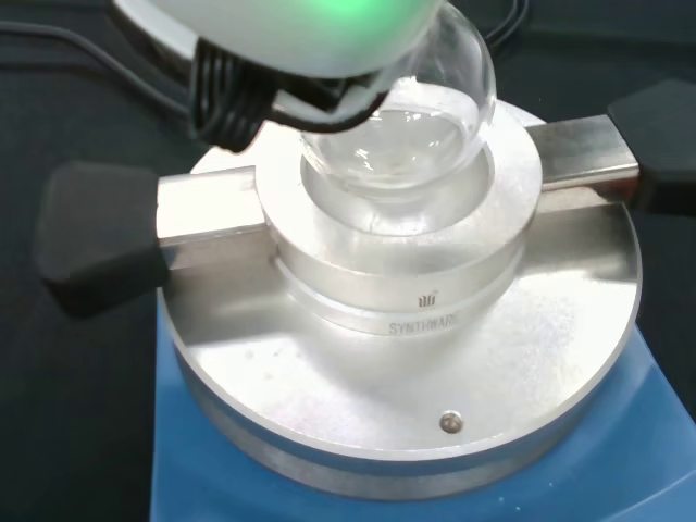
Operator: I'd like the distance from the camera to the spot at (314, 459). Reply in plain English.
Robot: Seen from the camera, the spot at (314, 459) lies at a depth of 17.2 cm.
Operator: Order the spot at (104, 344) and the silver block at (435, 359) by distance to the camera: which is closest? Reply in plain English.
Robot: In the comparison between the spot at (104, 344) and the silver block at (435, 359), the closer to the camera is the silver block at (435, 359).
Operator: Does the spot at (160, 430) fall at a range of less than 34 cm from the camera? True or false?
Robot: True
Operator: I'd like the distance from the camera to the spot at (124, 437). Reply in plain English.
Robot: The picture puts the spot at (124, 437) at a depth of 22.2 cm.
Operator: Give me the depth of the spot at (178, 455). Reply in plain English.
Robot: The camera sees the spot at (178, 455) at a depth of 19.4 cm.
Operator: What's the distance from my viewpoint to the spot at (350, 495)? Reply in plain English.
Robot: In camera coordinates, the spot at (350, 495) has a depth of 18.0 cm.
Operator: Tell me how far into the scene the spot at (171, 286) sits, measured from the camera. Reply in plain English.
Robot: Seen from the camera, the spot at (171, 286) lies at a depth of 18.9 cm.
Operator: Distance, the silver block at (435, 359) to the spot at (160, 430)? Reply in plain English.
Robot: The 3D distance between the silver block at (435, 359) and the spot at (160, 430) comes to 8.6 cm.
